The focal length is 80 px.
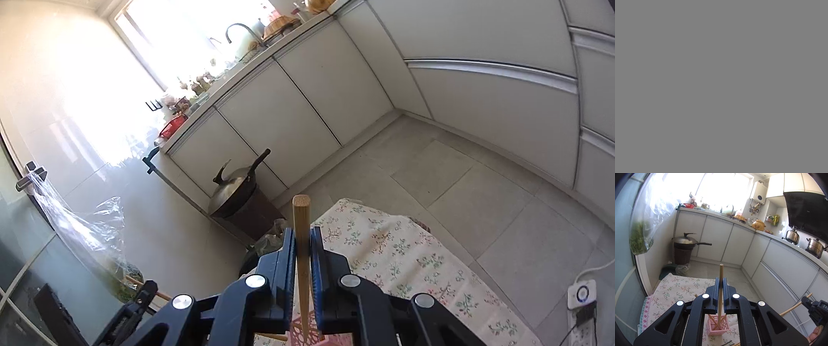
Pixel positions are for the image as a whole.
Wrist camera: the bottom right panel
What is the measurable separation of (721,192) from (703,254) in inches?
55.15

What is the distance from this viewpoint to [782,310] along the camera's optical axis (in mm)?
528

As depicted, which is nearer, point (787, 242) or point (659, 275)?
point (787, 242)

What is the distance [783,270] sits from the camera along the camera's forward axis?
66.1 cm

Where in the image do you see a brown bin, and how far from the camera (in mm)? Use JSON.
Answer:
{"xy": [682, 256], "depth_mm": 923}

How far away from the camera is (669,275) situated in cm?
51.1

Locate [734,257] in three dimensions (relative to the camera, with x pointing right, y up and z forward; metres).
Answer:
(0.218, 0.050, 1.387)

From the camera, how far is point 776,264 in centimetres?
76.8

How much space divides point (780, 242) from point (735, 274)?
85.9 centimetres

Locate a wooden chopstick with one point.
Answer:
(721, 271)

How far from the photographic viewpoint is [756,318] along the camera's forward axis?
58 millimetres

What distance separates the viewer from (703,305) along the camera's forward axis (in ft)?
0.230

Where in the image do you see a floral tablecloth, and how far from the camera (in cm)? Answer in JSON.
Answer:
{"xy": [674, 290], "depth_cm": 41.1}

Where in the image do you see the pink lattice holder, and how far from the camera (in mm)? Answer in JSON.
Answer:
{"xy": [723, 329], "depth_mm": 260}

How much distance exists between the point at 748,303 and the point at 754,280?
3.729 feet

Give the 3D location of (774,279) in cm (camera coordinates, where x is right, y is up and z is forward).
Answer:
(58.6, -21.7, 75.0)

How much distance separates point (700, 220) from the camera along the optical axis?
1.007m

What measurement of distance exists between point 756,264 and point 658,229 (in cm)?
125.1

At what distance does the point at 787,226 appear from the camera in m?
1.064

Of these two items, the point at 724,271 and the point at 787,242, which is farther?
the point at 724,271

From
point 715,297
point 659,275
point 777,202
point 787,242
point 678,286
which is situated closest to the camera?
point 715,297
